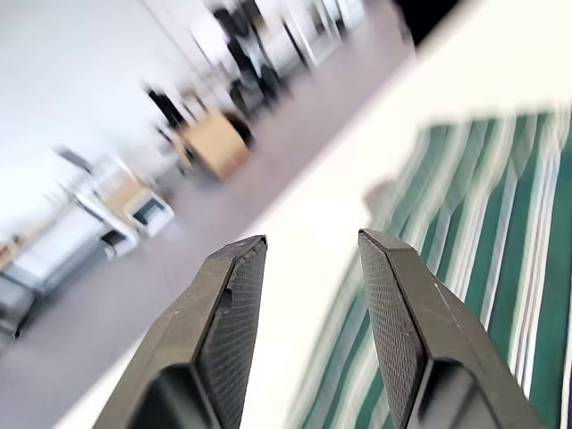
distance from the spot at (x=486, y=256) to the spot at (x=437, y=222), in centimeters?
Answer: Approx. 5.0 cm.
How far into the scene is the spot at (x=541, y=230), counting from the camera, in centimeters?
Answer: Approx. 19.1 cm.
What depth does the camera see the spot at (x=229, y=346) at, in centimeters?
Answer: Approx. 6.3 cm.
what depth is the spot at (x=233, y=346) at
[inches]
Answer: Approx. 2.6 in.
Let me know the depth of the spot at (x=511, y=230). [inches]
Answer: Approx. 8.0 in.
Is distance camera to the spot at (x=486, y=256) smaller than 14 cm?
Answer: No.
